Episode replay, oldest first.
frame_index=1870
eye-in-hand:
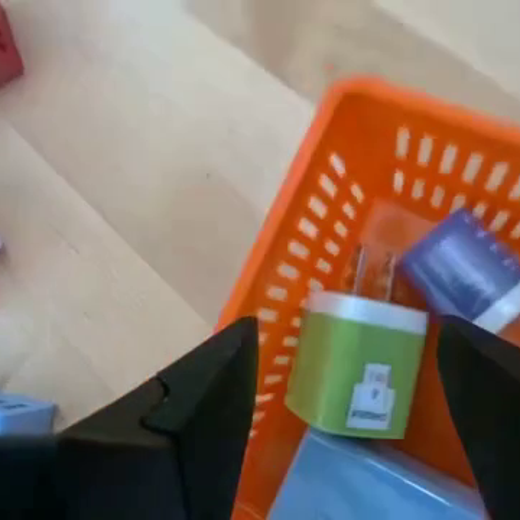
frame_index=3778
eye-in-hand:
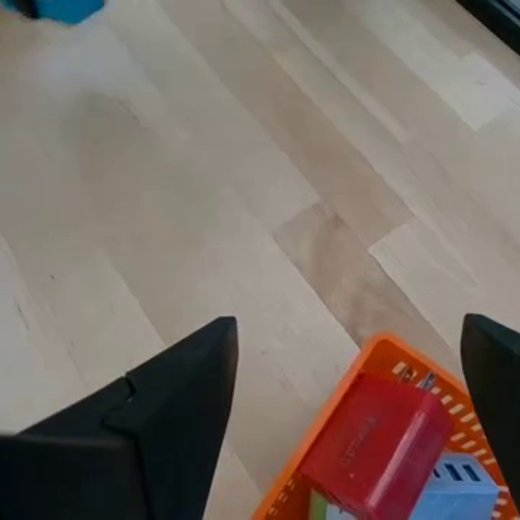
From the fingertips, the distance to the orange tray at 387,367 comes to 14 cm.
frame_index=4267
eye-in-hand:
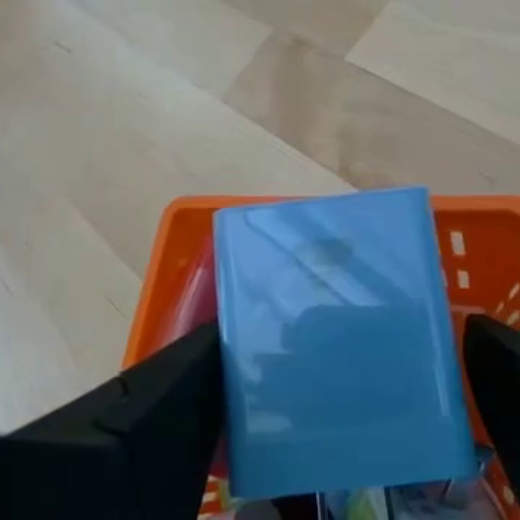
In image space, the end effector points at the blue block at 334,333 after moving up.
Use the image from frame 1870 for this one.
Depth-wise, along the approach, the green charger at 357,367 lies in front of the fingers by 1 cm.
